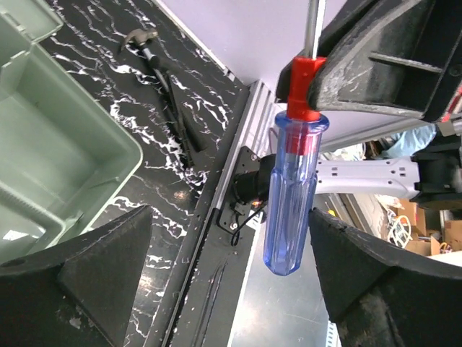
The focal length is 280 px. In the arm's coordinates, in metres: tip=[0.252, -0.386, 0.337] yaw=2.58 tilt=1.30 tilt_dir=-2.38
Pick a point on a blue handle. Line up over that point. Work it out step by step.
Blue handle: at (291, 202)
Spot straight below the gripper: (68, 247)
Gap right in the picture ≈ 0.014 m
Gap up in the picture ≈ 0.003 m
Picture right, in the arm's axes = (cos(yaw), sin(yaw)) = (cos(2.58), sin(2.58)) = (-0.846, 0.533)
Picture up, in the arm's axes = (-sin(yaw), cos(yaw)) = (-0.533, -0.846)
Move = gap right × picture right + gap up × picture up = 0.014 × (-0.846, 0.533) + 0.003 × (-0.533, -0.846) = (-0.013, 0.005) m
Goal = tip + move = (0.252, -0.386) + (-0.013, 0.005) = (0.239, -0.381) m
Distance to move = √((-0.013)² + 0.005²) = 0.014 m
Lined up to begin with (within 0.02 m)? 0.014 < 0.02, so yes
